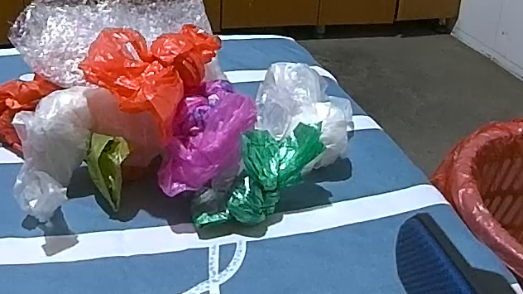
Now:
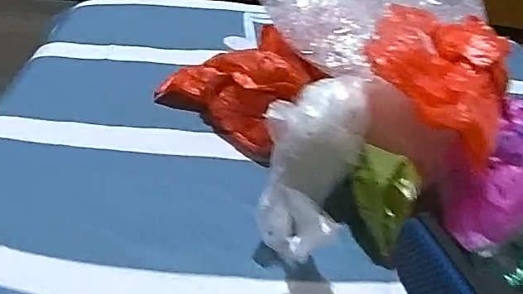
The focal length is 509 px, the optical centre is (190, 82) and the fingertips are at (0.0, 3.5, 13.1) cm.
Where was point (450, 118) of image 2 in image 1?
[135, 102]
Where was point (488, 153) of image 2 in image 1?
[173, 123]
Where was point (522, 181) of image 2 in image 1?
[205, 140]
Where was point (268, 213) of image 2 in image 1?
[22, 189]
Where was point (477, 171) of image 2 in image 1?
[169, 139]
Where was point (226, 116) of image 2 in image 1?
[6, 132]
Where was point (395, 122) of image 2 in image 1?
[110, 114]
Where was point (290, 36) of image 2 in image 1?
[36, 65]
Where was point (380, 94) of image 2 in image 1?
[96, 96]
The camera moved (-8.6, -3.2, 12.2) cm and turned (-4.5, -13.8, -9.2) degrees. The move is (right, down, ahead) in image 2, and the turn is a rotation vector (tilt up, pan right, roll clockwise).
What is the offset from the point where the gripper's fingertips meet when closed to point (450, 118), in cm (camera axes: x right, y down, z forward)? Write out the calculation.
Match in image 1: (135, 102)
Lens distortion: too large to triangulate
Estimated depth ~ 23.8 cm
Right of the camera ~ 13.5 cm
Down from the camera ~ 1.8 cm
Offset = (right, down, depth) - fingertips = (13.5, 1.8, 23.8) - (0.0, 3.5, 13.1) = (13.5, -1.7, 10.7) cm
Would the fingertips close on that exact spot? no
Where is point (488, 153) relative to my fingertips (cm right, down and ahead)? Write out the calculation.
Match in image 1: (173, 123)
Lens distortion: too large to triangulate
Estimated depth ~ 22.6 cm
Right of the camera ~ 15.3 cm
Down from the camera ~ 3.6 cm
Offset = (right, down, depth) - fingertips = (15.3, 3.6, 22.6) - (0.0, 3.5, 13.1) = (15.3, 0.1, 9.5) cm
Would the fingertips close on that exact spot? no
